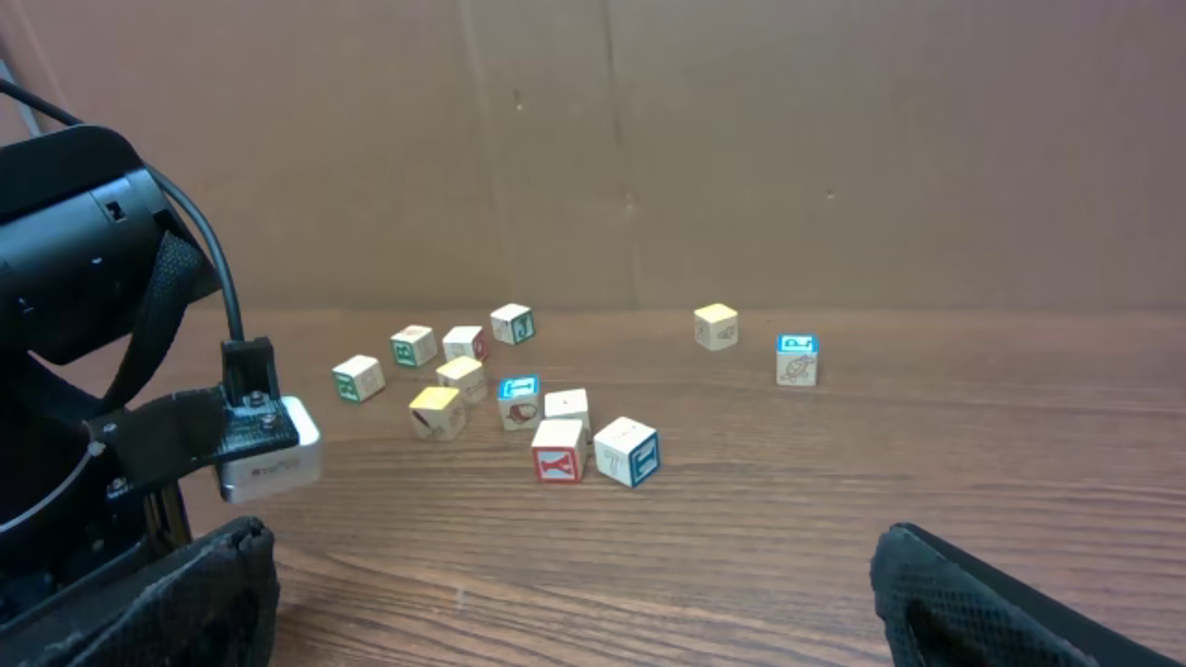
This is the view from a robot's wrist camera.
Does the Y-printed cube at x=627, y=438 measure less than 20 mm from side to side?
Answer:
Nope.
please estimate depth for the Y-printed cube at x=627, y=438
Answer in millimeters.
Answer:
387
